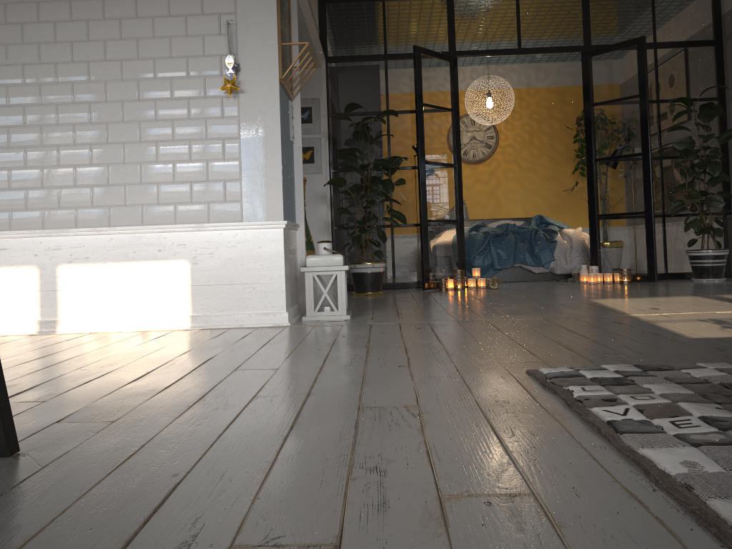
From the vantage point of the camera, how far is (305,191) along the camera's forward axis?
19.7 ft

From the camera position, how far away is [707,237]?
5924 mm

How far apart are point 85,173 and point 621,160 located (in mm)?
4780

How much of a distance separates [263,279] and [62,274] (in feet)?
3.80

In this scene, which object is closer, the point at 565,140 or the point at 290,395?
the point at 290,395

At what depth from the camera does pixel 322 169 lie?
6212 mm

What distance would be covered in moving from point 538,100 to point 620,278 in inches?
153

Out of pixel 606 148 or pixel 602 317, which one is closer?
pixel 602 317

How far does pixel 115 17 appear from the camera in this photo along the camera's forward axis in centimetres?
356

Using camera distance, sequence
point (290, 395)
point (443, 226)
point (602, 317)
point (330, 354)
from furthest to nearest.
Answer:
point (443, 226) > point (602, 317) > point (330, 354) > point (290, 395)

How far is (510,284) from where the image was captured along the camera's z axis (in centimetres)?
653

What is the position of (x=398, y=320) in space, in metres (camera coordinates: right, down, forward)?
(0.19, 0.26, 3.65)

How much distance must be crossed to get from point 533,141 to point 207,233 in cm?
645

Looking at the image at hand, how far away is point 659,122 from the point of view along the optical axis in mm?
6252

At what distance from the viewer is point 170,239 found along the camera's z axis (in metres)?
3.63

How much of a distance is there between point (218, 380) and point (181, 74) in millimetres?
2135

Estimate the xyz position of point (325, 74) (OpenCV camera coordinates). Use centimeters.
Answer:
(-41, -202, 627)

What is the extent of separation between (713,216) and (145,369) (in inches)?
230

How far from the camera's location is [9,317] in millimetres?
3671

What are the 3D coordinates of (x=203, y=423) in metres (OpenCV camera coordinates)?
(-0.41, 0.37, 1.61)

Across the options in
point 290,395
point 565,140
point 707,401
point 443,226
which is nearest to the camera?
point 707,401

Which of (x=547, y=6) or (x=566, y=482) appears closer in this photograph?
(x=566, y=482)

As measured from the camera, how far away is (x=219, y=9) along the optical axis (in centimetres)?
354
